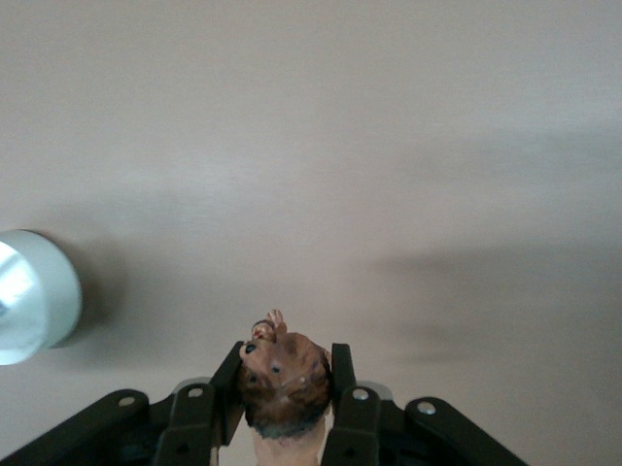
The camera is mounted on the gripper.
> Tell me the distance from the camera to the lion statue at (x=284, y=381).
0.119 metres
> What's the spatial distance between the spot at (x=4, y=264) and the lion statue at (x=284, y=381)?
0.316 metres
> How far does the camera sit from the spot at (x=433, y=77)?
0.268 metres
> Let me check the distance from the spot at (x=86, y=66) to the spot at (x=433, y=77).
0.279 metres
> Does the camera see the spot at (x=86, y=66) at a greater distance than the spot at (x=73, y=408)? Reply YES or NO.
NO
> Need depth of the spot at (x=4, y=264) from the camera.
0.312 metres
> Estimate depth: the spot at (x=66, y=62).
0.311 metres
